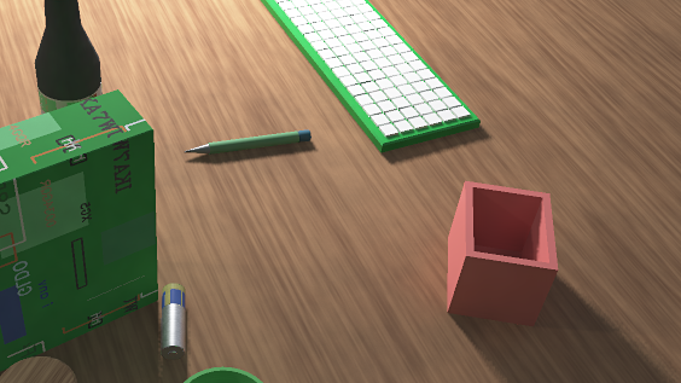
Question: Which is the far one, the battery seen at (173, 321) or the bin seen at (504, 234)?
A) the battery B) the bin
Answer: B)

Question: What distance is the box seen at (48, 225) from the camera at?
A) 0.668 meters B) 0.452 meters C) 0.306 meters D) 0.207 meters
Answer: A)

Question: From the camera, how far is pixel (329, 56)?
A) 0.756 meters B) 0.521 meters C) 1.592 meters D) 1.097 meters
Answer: D)

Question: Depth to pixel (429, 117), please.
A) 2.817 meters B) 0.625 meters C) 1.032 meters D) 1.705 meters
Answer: C)

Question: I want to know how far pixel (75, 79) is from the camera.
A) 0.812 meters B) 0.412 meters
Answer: A)

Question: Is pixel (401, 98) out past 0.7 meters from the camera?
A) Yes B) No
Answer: A)

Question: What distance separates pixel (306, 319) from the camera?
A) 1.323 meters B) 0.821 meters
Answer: B)

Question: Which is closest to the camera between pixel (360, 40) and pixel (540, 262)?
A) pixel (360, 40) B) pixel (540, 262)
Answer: B)

